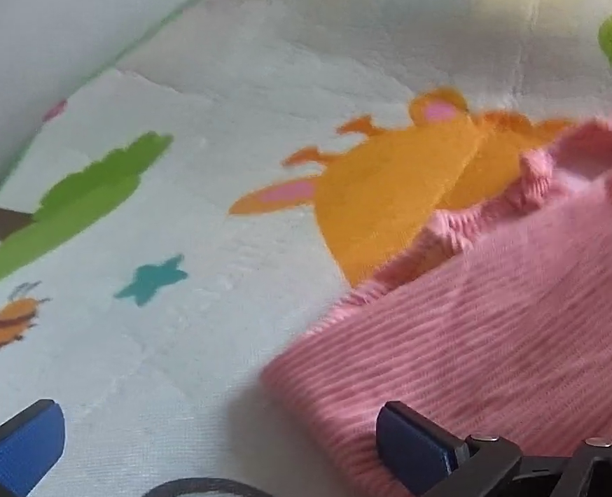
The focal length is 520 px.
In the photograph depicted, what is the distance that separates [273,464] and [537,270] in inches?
4.60

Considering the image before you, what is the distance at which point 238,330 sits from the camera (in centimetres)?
22.6

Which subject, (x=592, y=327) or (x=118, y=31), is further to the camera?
(x=118, y=31)

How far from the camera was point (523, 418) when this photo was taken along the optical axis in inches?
5.70

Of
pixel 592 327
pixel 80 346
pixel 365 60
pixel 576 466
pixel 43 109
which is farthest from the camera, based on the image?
pixel 43 109

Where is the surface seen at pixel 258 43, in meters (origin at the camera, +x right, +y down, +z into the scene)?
(-0.045, -0.220, 0.536)

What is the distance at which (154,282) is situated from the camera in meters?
0.275

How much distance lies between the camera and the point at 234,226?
0.298 meters

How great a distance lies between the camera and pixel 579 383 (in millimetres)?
143

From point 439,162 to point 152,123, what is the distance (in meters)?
0.333

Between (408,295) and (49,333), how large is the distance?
0.196m

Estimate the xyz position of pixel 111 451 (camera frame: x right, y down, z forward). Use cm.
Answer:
(-7.5, 8.0, 18.7)

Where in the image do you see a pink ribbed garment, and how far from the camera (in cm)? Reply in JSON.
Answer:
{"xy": [566, 307], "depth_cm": 16.5}

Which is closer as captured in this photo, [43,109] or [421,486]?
[421,486]

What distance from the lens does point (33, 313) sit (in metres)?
0.286

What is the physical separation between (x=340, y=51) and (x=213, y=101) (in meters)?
0.132

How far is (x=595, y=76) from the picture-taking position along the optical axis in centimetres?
30.2

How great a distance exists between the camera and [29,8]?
0.600 metres

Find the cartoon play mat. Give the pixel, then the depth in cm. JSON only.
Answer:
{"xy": [216, 166], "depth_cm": 40.4}
